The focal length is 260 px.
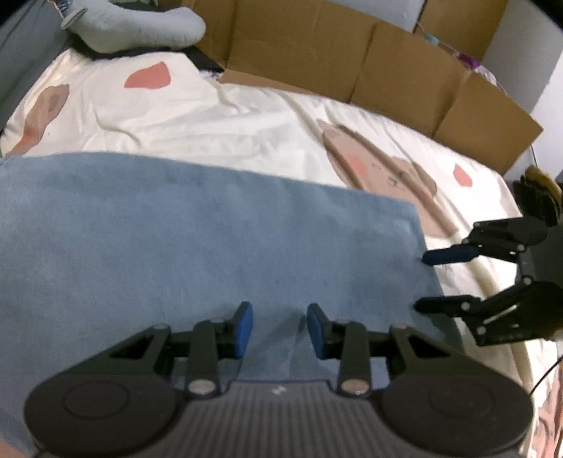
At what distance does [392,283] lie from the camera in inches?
7.39

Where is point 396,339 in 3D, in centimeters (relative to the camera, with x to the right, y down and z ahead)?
(4.0, 3.5, 7.9)

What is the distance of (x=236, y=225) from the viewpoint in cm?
19.0

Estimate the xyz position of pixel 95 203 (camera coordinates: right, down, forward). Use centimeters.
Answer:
(-15.3, -3.0, 17.0)

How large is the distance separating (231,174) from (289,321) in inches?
5.36

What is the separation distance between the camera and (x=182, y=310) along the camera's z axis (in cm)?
14.1

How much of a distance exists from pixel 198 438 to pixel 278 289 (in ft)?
0.421

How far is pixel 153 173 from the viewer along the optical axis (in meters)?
0.201

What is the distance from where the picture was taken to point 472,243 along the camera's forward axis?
6.76 inches

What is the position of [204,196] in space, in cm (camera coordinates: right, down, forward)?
(-6.2, -3.5, 20.0)

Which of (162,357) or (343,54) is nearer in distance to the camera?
(162,357)

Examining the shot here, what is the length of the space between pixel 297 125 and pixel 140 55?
282 millimetres

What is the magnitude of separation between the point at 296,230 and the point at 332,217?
39 mm

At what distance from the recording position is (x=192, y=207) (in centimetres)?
19.1

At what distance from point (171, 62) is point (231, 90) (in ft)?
0.353

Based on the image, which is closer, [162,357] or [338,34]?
[162,357]

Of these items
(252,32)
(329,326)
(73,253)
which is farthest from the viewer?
(252,32)

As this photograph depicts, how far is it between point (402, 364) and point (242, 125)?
0.287 meters

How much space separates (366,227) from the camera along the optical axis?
0.219m

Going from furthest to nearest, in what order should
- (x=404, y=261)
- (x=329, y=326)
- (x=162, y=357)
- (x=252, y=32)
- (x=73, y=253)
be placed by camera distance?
(x=252, y=32) → (x=404, y=261) → (x=73, y=253) → (x=329, y=326) → (x=162, y=357)

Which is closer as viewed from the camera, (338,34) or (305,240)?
(305,240)

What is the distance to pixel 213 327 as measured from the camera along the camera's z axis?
0.298 ft

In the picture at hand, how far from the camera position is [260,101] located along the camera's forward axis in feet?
1.069
